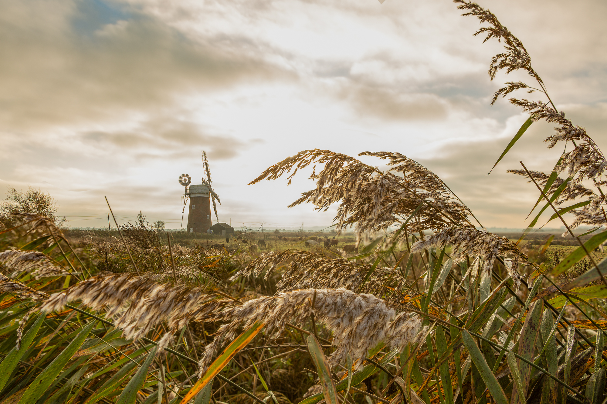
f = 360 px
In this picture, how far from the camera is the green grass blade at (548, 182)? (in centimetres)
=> Around 50.8 centimetres
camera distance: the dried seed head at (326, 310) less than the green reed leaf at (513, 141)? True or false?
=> True
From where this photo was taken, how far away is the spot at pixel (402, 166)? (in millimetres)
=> Around 649 millimetres
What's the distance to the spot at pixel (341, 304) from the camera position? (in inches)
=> Around 14.3 inches
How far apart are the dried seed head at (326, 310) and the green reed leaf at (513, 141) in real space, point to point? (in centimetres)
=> Around 40.2 centimetres
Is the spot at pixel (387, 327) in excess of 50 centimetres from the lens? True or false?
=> False
